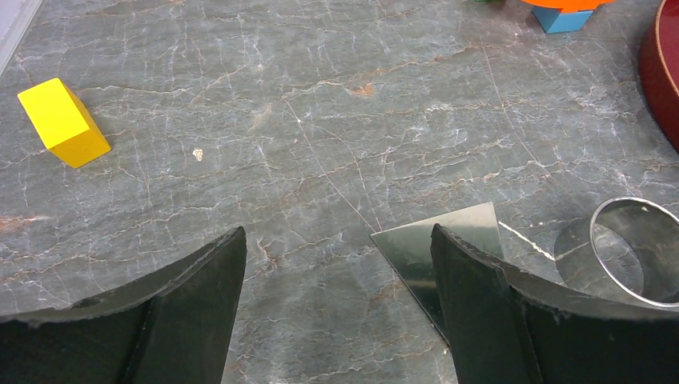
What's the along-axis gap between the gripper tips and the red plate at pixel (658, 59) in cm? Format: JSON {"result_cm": 15.8}
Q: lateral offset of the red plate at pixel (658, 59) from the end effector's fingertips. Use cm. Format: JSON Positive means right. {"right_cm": 23.6}
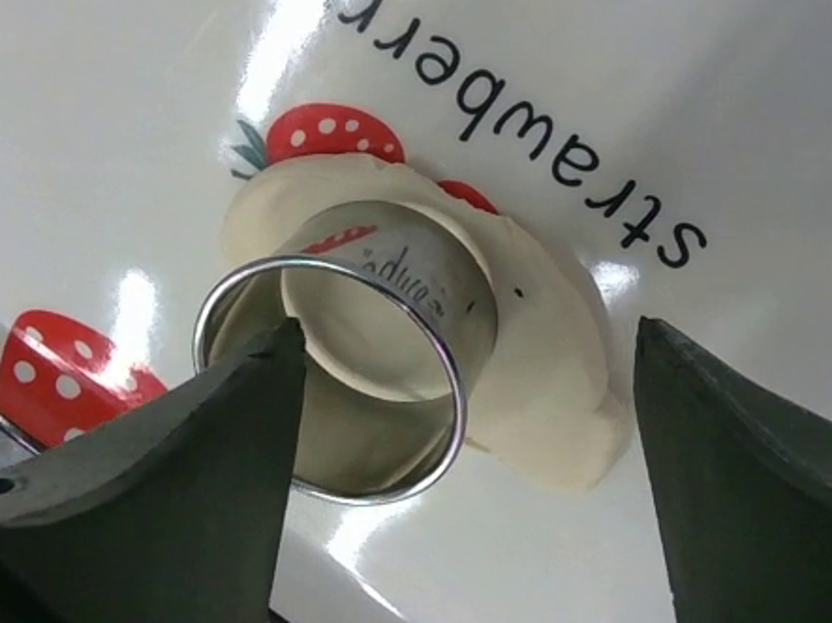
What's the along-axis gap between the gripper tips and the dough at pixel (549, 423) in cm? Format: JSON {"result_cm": 1.0}
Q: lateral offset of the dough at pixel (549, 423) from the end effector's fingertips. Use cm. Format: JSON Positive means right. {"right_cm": 1.9}
